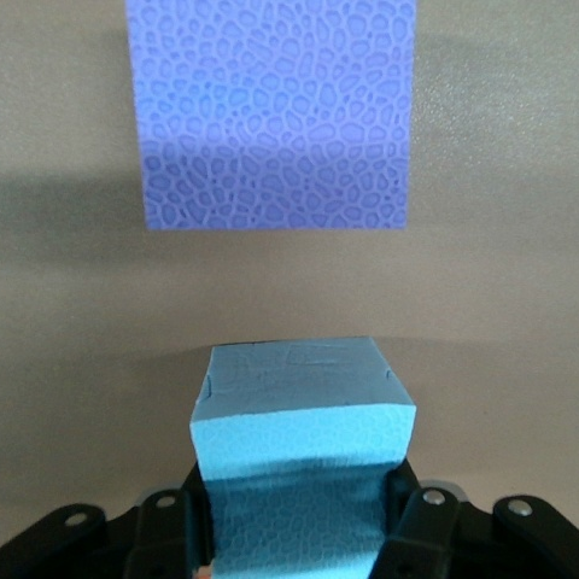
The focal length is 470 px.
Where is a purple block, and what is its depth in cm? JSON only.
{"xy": [272, 110], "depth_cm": 9.9}
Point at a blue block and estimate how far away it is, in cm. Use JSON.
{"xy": [302, 428], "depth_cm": 12.0}
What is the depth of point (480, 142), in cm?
16.3
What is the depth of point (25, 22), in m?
0.140
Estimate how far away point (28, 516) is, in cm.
18.4
